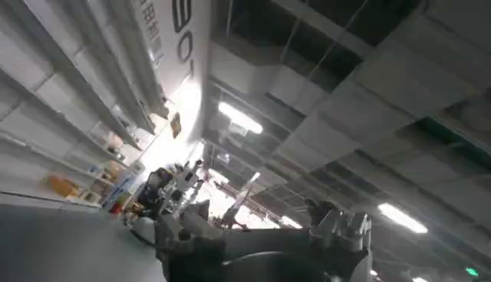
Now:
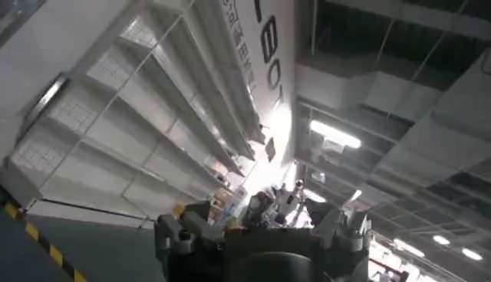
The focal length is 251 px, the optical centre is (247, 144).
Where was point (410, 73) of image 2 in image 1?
[307, 71]
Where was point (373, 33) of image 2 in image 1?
[282, 28]
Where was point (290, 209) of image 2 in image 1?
[188, 186]
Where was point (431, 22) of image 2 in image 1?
[327, 30]
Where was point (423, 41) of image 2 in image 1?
[320, 46]
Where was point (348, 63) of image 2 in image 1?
[259, 51]
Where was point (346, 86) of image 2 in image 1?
[254, 74]
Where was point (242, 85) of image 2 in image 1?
[142, 49]
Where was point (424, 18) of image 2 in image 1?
[322, 25]
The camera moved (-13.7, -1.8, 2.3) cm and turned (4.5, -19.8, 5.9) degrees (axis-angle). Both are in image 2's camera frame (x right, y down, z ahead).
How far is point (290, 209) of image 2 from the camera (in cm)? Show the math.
In image 1: (188, 186)
Lens distortion: small
Corrected for the turn = (188, 186) rotated by (-4.5, 19.8, -5.9) degrees = (281, 207)
Parallax in x = 281 - 290 = -9 px, too small to triangulate
Estimated depth ≈ 395.8 cm
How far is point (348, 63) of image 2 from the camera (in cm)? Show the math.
In image 1: (259, 51)
Lens distortion: small
Corrected for the turn = (259, 51) rotated by (-4.5, 19.8, -5.9) degrees = (340, 62)
Parallax in x = 340 - 348 = -8 px, too small to triangulate
Estimated depth ≈ 406.3 cm
